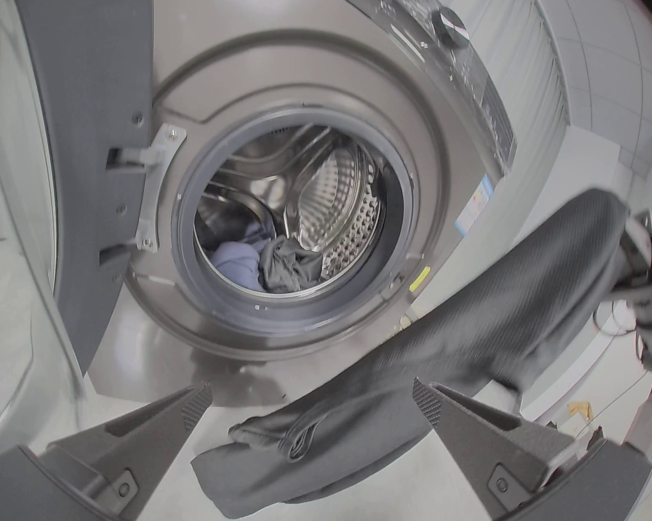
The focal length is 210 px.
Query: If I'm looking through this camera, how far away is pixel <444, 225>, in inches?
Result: Roughly 14.4 in from the viewpoint.
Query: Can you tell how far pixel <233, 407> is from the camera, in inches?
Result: 16.9 in.
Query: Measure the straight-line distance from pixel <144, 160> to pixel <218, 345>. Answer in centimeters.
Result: 28.7 cm or so.
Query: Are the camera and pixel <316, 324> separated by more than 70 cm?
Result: No.
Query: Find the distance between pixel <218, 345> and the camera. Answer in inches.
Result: Pixel <218, 345> sits about 12.0 in away.
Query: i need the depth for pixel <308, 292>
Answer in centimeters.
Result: 42.0 cm.
